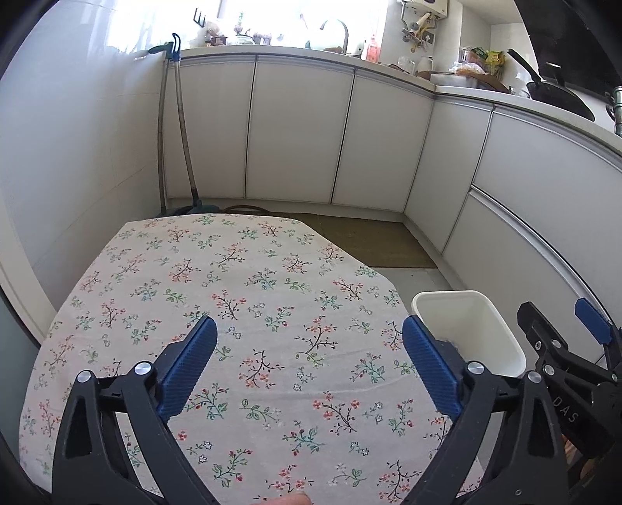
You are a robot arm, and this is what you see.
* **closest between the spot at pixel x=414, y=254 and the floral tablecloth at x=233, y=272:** The floral tablecloth at x=233, y=272.
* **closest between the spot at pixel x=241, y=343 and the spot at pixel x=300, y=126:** The spot at pixel x=241, y=343.
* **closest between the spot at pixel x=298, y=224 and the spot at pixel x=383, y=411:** The spot at pixel x=383, y=411.
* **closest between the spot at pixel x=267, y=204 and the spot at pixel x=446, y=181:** The spot at pixel x=446, y=181.
